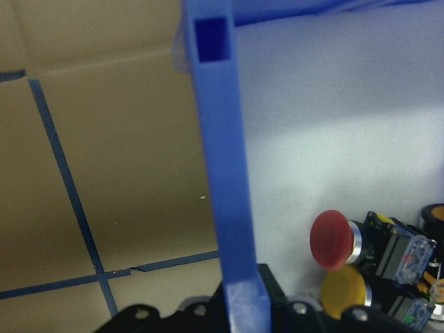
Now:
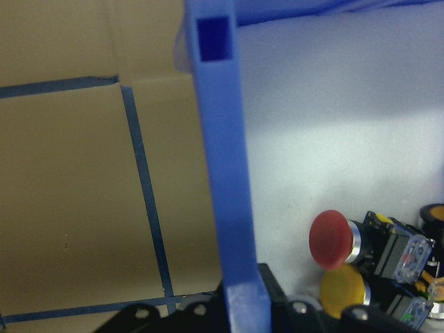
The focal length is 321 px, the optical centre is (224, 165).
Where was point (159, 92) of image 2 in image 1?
[65, 83]
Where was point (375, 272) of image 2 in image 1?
moved
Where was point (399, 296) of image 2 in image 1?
moved
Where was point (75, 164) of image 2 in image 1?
out of view
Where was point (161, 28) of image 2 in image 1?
[58, 24]
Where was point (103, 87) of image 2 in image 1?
[11, 81]
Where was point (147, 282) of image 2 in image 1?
[78, 261]
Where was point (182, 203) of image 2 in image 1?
[100, 185]
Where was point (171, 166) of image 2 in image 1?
[85, 150]
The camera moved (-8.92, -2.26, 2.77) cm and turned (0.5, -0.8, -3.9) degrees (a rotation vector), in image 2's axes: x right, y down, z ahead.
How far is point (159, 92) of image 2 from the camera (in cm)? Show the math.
In image 1: (65, 83)
Lens distortion: small
Corrected for the turn = (65, 83) rotated by (-0.5, 0.8, 3.9) degrees = (77, 76)
Disparity in x = 77 - 159 = -82 px
Pixels from centre = 77 - 224 = -147 px
Depth = (focal length × move right - pixels from centre × move ahead) / disparity = (321 × (-8.92) - (-147) × 2.77) / (-82) = (-2863.32 - (-407.19)) / (-82) = -2456.13 / (-82) = 30.0 cm
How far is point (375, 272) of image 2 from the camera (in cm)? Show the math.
In image 1: it moved, so can't triangulate
Estimated depth ≈ 25.8 cm
